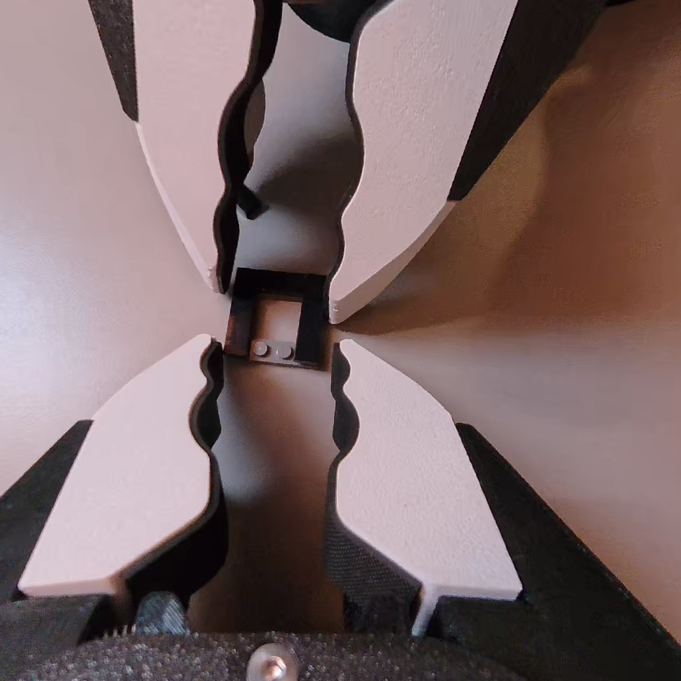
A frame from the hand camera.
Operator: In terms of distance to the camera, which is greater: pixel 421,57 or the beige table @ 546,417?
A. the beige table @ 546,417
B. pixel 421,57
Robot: A
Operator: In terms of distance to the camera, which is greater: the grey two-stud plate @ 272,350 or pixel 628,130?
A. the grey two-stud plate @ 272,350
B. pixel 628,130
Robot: B
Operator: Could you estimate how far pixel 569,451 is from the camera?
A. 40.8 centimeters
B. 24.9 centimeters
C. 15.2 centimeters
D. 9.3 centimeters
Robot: C
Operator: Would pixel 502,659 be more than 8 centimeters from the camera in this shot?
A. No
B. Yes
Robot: A
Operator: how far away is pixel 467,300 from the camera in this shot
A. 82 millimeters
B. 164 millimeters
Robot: B
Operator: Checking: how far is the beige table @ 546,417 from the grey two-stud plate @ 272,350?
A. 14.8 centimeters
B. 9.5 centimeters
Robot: B
